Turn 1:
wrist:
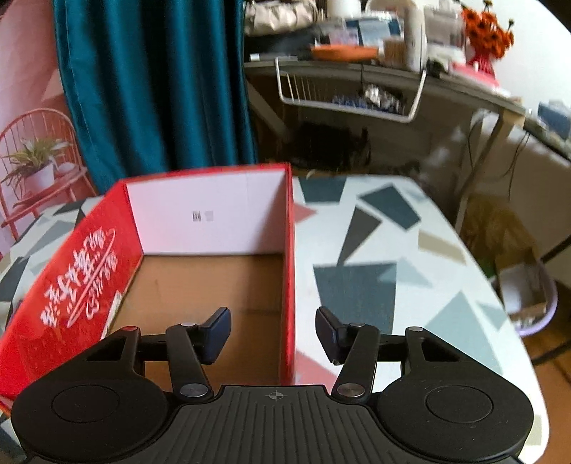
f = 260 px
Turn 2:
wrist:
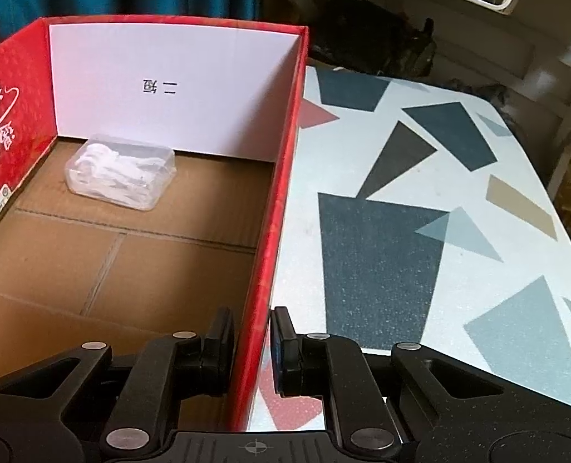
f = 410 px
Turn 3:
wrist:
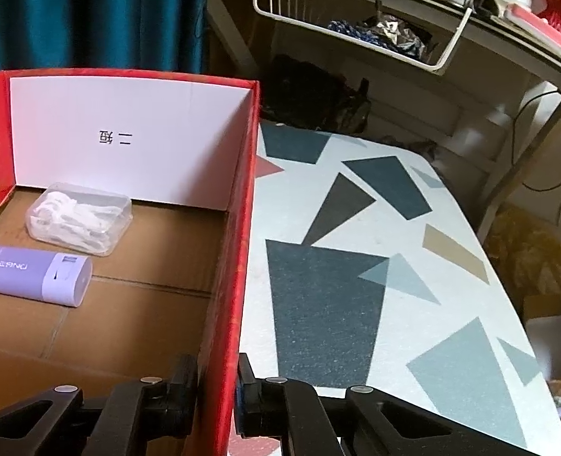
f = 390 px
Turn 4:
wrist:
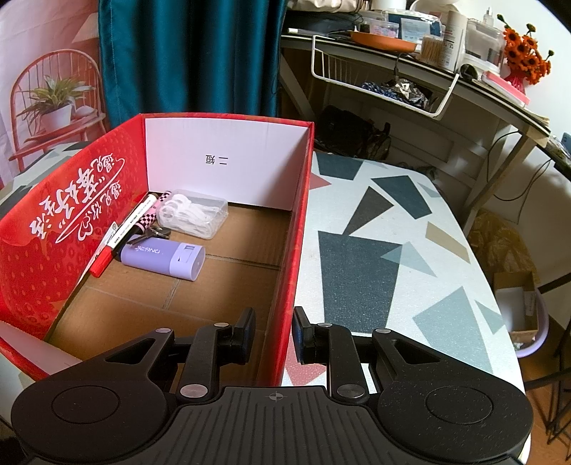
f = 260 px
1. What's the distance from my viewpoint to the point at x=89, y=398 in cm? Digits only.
4.6
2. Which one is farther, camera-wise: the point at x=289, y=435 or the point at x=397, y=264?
point at x=397, y=264
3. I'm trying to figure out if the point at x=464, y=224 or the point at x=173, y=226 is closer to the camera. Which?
point at x=173, y=226
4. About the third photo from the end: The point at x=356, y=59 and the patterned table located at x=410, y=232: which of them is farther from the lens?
point at x=356, y=59
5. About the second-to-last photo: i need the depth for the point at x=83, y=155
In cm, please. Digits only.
30.3
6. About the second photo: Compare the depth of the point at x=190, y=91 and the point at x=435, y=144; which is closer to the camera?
point at x=190, y=91
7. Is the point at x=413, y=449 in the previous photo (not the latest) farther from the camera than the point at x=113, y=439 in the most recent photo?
Yes.
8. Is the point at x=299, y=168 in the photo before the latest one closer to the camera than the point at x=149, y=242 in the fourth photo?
No.
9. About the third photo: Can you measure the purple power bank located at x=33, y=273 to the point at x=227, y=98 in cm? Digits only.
19.2
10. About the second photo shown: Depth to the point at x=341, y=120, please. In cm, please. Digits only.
43.6
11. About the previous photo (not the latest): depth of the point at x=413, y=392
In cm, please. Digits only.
25.1
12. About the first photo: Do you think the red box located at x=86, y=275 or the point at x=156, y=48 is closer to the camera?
red box located at x=86, y=275
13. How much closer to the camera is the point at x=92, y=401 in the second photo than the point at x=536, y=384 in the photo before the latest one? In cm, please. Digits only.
21.3
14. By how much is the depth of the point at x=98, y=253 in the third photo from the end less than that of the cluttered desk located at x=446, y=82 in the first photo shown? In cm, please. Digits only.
8.4
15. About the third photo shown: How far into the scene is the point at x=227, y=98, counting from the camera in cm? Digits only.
29.2
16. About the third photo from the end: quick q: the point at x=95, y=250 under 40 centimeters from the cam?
Yes.
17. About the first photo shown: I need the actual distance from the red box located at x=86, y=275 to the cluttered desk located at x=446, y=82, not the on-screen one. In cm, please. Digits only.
64.0
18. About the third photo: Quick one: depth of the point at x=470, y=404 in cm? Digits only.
25.3
